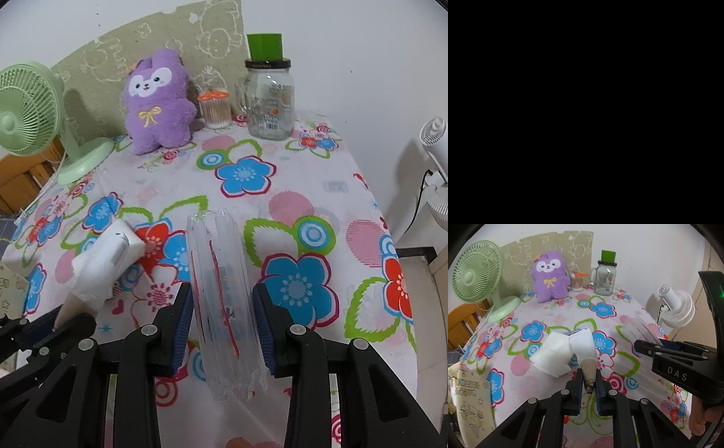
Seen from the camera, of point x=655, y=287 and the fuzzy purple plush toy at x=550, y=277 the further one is point x=655, y=287.
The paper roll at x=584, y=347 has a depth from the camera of 0.136 m.
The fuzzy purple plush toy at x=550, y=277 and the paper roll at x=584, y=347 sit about 0.305 m from each other.
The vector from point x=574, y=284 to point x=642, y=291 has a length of 0.458 m.
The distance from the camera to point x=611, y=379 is 0.184 m.
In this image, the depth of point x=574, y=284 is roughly 0.378 m.
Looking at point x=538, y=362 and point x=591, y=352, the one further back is point x=538, y=362.
